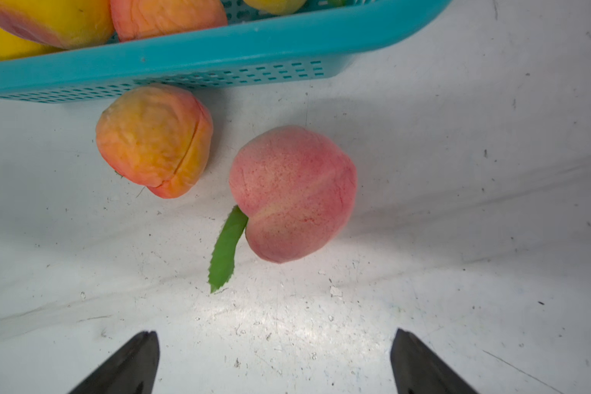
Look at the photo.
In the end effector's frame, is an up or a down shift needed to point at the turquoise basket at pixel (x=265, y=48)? Up
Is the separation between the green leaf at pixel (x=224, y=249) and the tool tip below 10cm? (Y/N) Y
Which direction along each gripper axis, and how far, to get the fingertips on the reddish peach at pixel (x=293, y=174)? Right: 0.8cm / up: 4.1cm / forward: 5.7cm
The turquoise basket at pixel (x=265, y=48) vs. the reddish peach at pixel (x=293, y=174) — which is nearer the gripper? The reddish peach
